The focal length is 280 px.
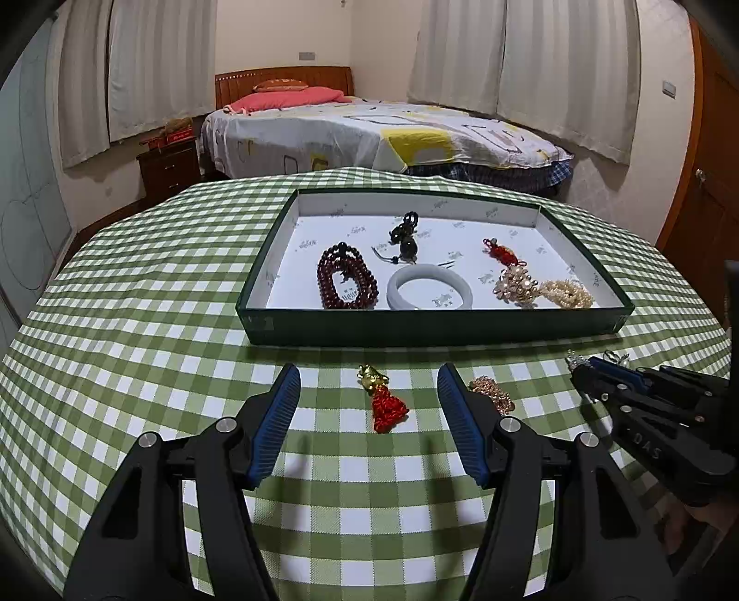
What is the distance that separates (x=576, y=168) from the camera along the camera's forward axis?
1.23 m

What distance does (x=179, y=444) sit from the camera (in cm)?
6.5

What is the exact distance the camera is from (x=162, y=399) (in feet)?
0.47

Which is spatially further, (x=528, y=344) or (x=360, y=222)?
(x=360, y=222)

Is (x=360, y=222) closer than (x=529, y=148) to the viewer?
Yes

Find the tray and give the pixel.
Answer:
(435,328)

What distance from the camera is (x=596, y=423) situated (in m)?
0.14

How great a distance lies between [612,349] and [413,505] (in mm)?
219

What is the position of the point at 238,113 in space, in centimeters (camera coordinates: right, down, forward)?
(-90.1, -126.8, 150.1)

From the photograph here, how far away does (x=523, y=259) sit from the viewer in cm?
28.3

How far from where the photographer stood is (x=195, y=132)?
1669mm

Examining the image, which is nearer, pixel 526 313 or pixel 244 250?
pixel 526 313

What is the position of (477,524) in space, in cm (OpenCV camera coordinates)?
(5.4, 11.3, 10.1)

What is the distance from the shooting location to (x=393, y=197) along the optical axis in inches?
12.88

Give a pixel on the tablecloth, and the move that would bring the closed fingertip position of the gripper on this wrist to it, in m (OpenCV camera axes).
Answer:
(137, 324), offset (-0.205, -0.011, 0.059)

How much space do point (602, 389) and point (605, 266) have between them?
26.7 centimetres

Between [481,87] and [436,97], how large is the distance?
1.321 ft

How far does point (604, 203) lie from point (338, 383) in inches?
72.04

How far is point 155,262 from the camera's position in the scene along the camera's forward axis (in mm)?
261
